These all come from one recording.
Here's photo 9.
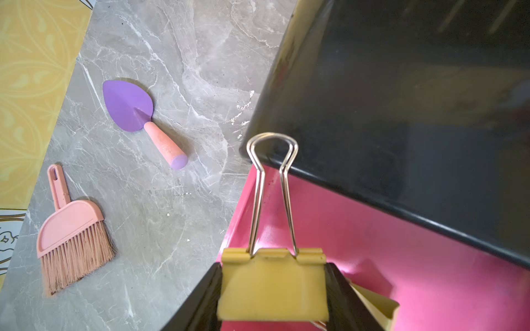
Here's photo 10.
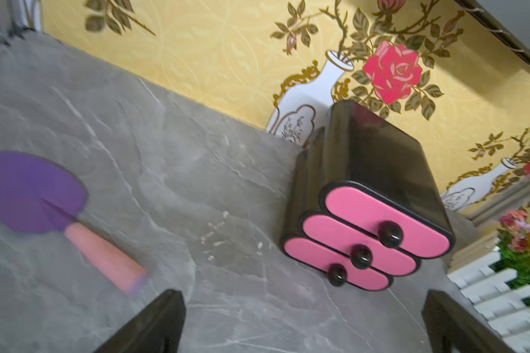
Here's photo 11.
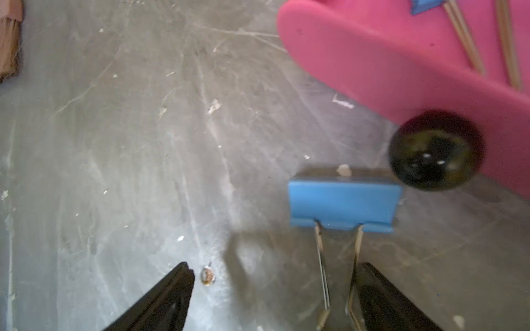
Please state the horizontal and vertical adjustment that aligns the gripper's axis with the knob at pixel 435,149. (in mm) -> right: 60 mm / up: 62 mm
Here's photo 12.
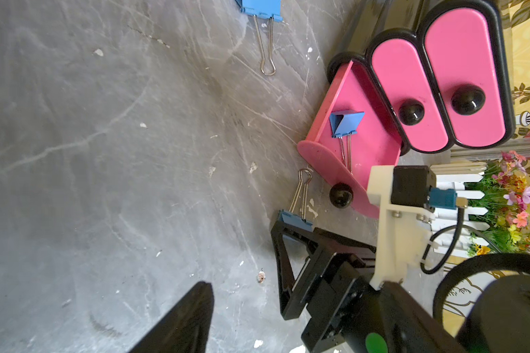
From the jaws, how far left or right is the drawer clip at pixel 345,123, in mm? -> right: 70 mm
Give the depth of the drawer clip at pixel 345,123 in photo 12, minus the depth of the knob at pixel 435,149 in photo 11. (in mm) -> 234 mm
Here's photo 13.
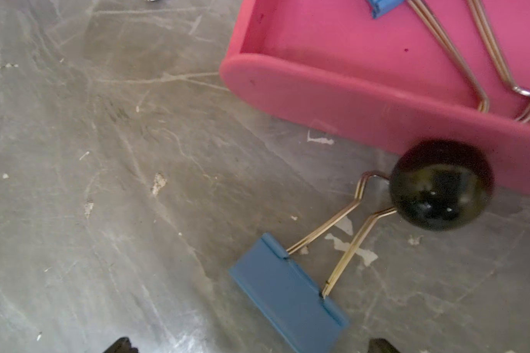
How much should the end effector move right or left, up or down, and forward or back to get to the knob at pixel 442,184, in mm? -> right: 64 mm / up: 55 mm / forward: 18 mm
